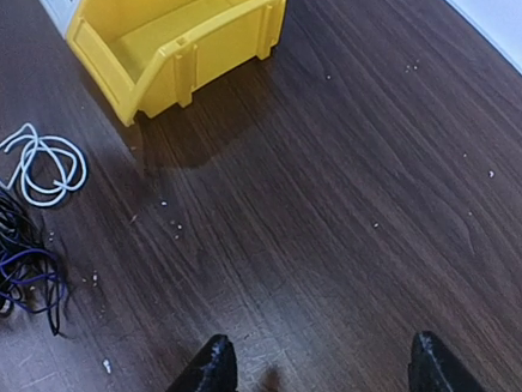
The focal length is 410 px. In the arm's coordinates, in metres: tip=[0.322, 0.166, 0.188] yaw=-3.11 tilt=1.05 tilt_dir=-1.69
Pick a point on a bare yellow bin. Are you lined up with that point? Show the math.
Bare yellow bin: at (169, 19)
Where the gripper would land if lowered straight down: (259, 375)
Gap right in the image ~ -0.112 m
Gap up in the image ~ 0.307 m
Image right, in the arm's axes = (cos(yaw), sin(yaw)) = (cos(-3.11), sin(-3.11)) = (-1.000, -0.032)
Image up, in the arm's axes = (-sin(yaw), cos(yaw)) = (0.032, -1.000)
Move = gap right * image right + gap up * image up = -0.112 * (-1.000, -0.032) + 0.307 * (0.032, -1.000) = (0.122, -0.303) m
Target = tip + move = (0.322, 0.166) + (0.122, -0.303) = (0.444, -0.137) m
Length of the move = sqrt(0.122**2 + (-0.303)**2) = 0.327 m
Lined up (within 0.02 m)? 0.327 >= 0.02, so no
